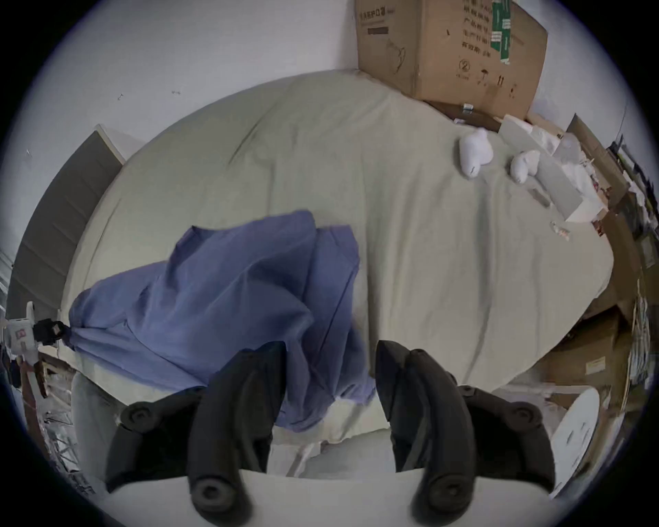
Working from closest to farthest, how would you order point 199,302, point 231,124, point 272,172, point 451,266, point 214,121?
1. point 451,266
2. point 199,302
3. point 272,172
4. point 231,124
5. point 214,121

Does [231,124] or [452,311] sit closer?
[452,311]

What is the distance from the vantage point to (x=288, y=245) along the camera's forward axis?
0.218 m

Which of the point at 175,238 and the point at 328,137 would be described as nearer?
the point at 175,238

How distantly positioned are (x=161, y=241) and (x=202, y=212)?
0.285 ft

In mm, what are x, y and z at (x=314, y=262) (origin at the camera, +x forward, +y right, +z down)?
(212, -16, -1)

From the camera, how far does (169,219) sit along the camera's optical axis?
24.2 cm

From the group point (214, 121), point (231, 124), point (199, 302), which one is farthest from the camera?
point (214, 121)

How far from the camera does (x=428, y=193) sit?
20.8cm

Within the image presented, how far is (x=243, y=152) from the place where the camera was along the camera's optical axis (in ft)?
0.932

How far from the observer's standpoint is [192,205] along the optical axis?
0.800 ft

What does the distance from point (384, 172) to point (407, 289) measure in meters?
0.154

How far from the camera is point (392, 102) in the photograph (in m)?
0.345

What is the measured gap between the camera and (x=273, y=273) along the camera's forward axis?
8.22 inches

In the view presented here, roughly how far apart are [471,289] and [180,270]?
14.00 inches

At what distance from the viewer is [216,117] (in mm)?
454

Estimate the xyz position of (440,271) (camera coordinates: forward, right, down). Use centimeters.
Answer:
(16.6, 10.5, 0.7)

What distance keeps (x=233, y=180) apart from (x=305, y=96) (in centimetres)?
37.3

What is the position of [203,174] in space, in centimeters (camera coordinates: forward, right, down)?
(27.9, -22.5, -16.0)

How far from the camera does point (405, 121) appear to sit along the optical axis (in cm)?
29.3

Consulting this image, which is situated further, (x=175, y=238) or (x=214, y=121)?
(x=214, y=121)

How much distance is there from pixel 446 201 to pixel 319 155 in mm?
181

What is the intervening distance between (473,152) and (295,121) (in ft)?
1.082
